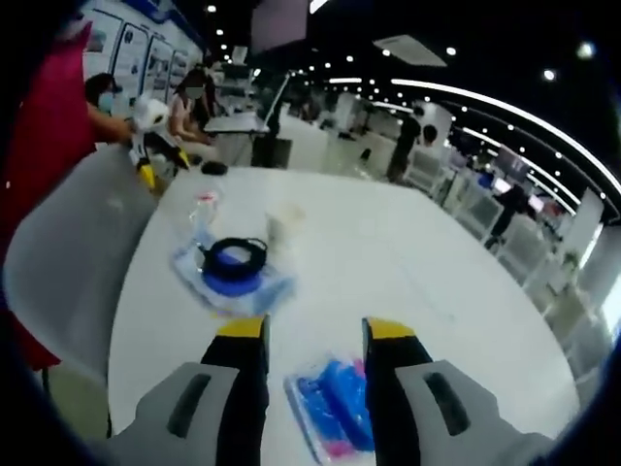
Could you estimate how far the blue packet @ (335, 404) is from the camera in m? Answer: Somewhere near 0.18 m.
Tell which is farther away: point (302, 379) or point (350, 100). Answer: Probably point (350, 100).
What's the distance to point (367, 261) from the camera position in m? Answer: Roughly 0.44 m from the viewpoint.
